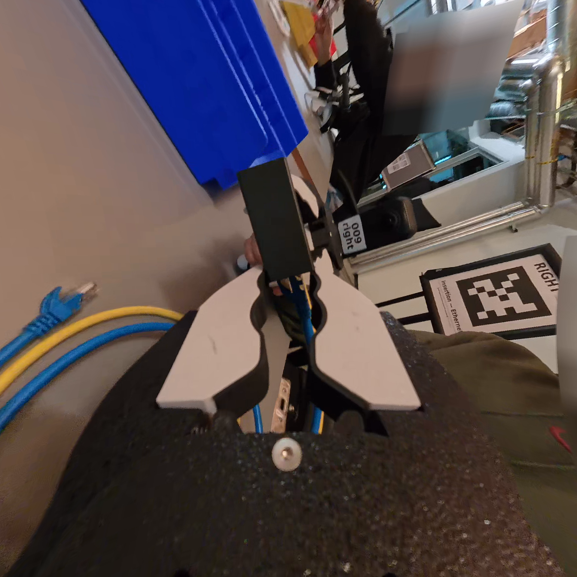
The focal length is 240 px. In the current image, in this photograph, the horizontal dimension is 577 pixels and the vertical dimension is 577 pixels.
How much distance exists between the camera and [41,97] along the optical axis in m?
0.17

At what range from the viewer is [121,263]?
0.18 m

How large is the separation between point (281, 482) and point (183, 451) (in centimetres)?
2.1

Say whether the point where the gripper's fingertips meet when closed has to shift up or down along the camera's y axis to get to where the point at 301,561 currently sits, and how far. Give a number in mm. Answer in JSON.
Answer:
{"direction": "down", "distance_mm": 52}

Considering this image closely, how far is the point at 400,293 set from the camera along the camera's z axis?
3473 millimetres

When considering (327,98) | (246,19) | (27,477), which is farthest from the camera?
(327,98)

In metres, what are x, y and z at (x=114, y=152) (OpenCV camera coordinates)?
(-0.147, -0.115, 0.205)

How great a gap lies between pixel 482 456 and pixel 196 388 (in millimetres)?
69

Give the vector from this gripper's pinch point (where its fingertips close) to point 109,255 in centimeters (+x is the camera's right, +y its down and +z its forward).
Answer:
(-13.1, -1.4, 3.5)

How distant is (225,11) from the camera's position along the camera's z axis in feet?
1.10

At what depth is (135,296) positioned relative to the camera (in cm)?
18.6

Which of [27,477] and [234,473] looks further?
[27,477]

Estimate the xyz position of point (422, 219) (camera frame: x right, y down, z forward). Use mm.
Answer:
(637, -330, 1153)

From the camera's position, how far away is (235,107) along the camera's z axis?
0.22m

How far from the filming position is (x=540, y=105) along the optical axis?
2569mm

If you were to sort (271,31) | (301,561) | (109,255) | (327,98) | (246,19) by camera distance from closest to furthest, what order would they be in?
(301,561)
(109,255)
(246,19)
(271,31)
(327,98)

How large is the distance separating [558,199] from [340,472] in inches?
196.53

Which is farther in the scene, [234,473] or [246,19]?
[246,19]

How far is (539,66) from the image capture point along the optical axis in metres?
2.41

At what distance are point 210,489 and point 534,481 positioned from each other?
35.4cm

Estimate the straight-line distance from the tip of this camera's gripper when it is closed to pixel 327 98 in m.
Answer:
1.10

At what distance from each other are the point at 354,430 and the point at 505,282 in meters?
0.82

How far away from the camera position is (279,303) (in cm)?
33.9

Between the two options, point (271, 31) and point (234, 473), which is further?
point (271, 31)

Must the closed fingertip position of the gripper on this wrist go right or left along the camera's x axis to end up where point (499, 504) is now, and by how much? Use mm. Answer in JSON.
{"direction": "right", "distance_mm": 40}

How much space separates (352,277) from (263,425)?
406.8 centimetres

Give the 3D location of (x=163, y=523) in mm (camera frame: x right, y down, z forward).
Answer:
(-21, 39, 41)
